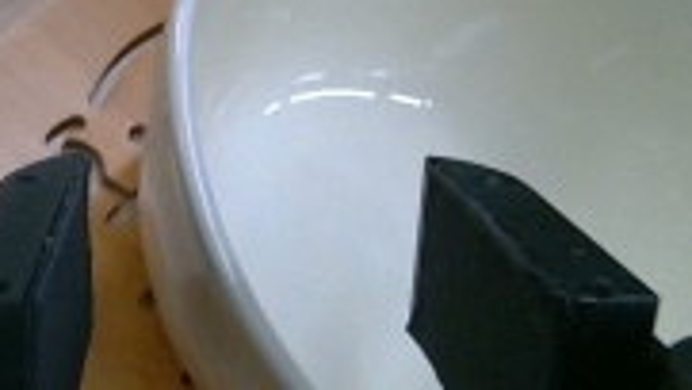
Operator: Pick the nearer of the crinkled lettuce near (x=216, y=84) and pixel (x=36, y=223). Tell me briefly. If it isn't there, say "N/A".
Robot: N/A
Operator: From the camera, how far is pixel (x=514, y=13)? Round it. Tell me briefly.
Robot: About 18 centimeters.
